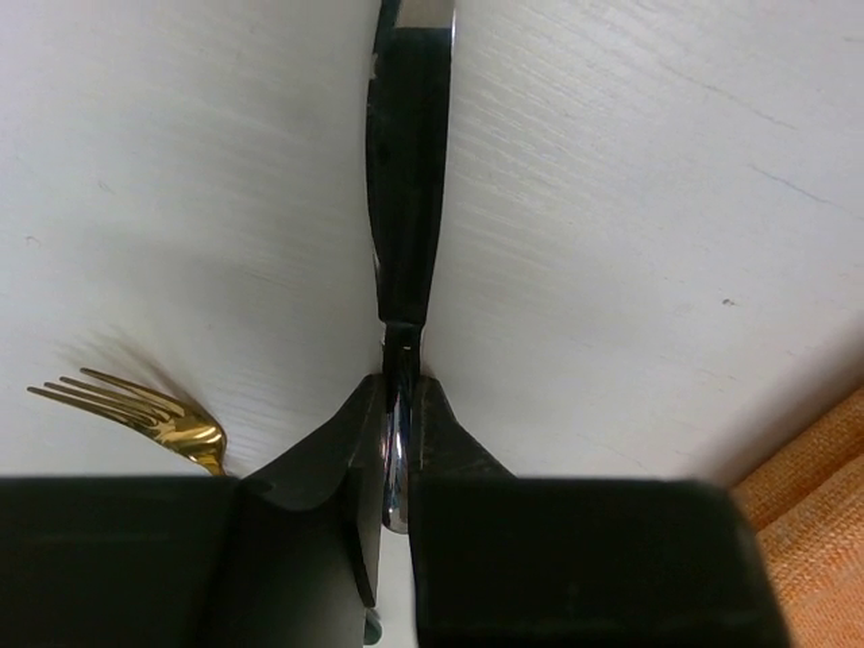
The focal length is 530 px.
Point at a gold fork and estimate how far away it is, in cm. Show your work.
Location: (178, 425)
Endpoints: (65, 376), (224, 448)
Apparent size = sqrt((224 - 65)**2 + (448 - 376)**2) = 175 px
True size ~ 4.9 cm
Depth = focal length * true size / apparent size = 530 * 4.9 / 175 = 14.8 cm
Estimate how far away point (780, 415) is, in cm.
15.3
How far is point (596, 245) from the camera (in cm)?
11.9
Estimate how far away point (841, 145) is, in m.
0.103
